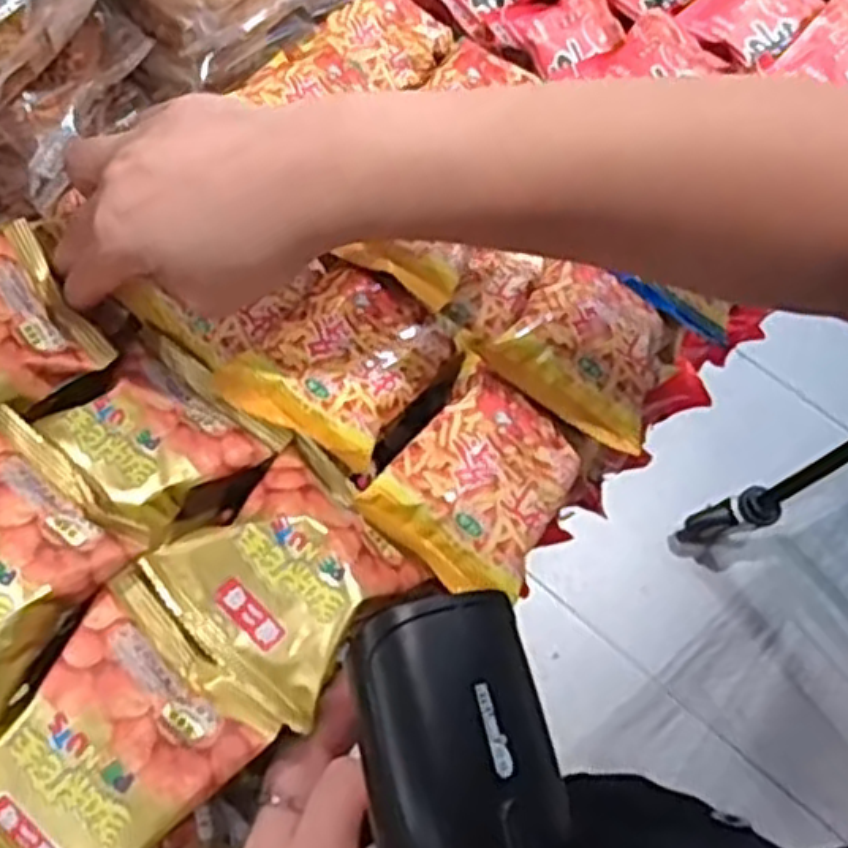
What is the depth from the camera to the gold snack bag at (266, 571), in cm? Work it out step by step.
Edges: (153, 550), (310, 726)
Physical size across the view ≈ 9.1 cm
Size in the image = √((310 − 153)² + (726 − 550)²) = 236 px
Focal length ≈ 960 px
Distance from the camera = focal length × physical size / size in the image = 960 × 9.1 / 236 = 37.0 cm
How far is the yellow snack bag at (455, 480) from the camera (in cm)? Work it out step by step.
Edges: (548, 415), (426, 566)
Physical size across the view ≈ 8.0 cm
Size in the image = √((548 − 426)² + (566 − 415)²) = 194 px
Distance from the camera = focal length × physical size / size in the image = 960 × 8.0 / 194 = 39.6 cm
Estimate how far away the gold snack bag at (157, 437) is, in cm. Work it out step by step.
Edges: (131, 336), (252, 470)
Physical size across the view ≈ 7.5 cm
Size in the image = √((252 − 131)² + (470 − 336)²) = 181 px
Distance from the camera = focal length × physical size / size in the image = 960 × 7.5 / 181 = 39.8 cm
